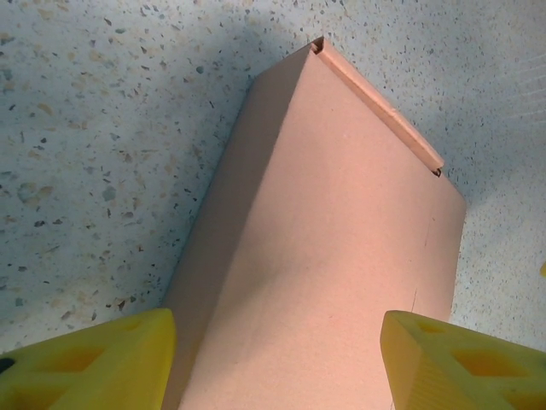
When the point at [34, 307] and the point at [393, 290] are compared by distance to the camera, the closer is the point at [34, 307].
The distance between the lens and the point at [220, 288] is 0.10 metres.
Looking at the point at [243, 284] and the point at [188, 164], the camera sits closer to the point at [243, 284].
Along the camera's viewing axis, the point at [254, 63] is 0.15 metres out.
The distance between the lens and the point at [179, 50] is 0.13 metres.
